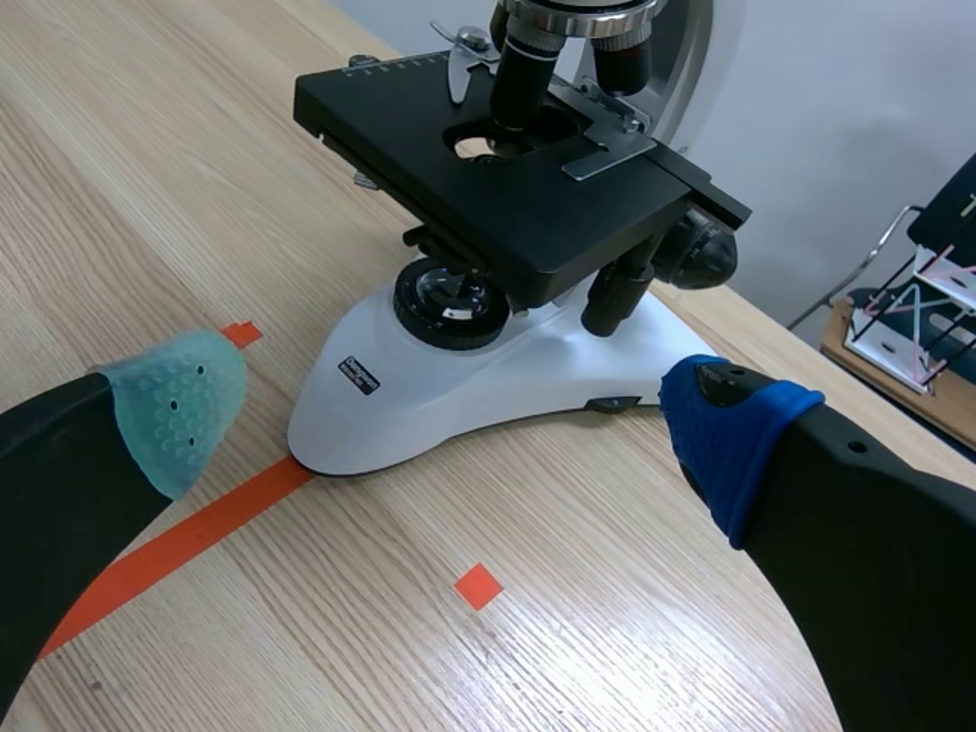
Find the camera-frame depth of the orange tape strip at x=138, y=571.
27.8 centimeters

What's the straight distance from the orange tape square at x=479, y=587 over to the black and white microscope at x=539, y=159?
22.0 centimeters

